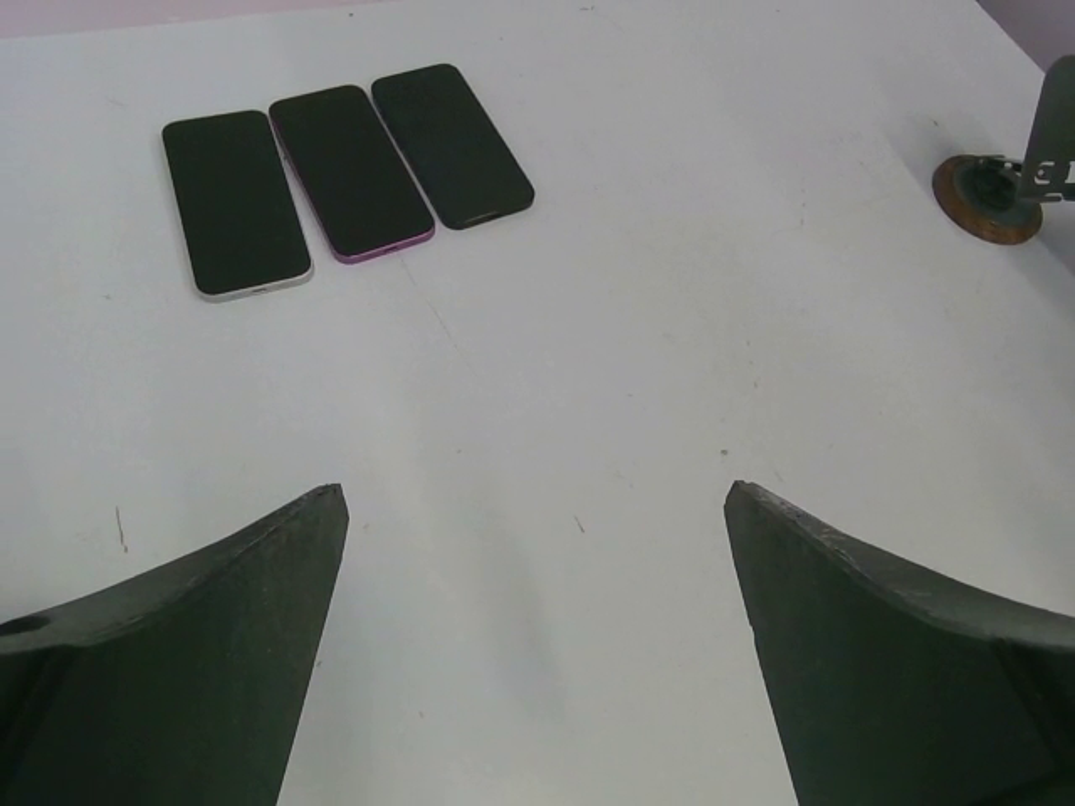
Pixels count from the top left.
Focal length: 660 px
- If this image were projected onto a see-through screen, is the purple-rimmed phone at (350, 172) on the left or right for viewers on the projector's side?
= left
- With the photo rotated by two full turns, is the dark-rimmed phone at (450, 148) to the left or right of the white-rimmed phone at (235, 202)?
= right
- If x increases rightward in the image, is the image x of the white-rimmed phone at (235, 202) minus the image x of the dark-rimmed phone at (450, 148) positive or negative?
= negative
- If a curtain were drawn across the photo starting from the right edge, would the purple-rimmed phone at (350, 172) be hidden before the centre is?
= no
